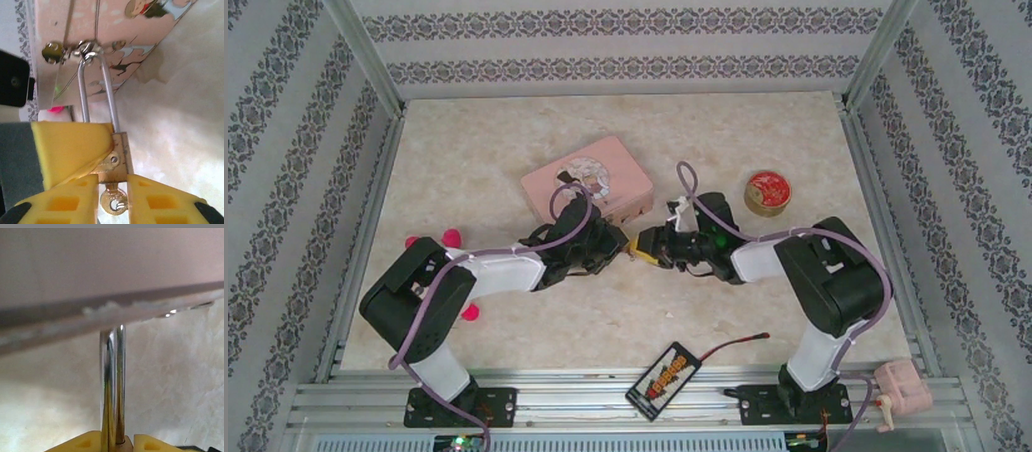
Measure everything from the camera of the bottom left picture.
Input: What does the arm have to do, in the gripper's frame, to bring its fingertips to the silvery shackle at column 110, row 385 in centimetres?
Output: 0.2 centimetres left / 3.6 centimetres up / 1.3 centimetres back
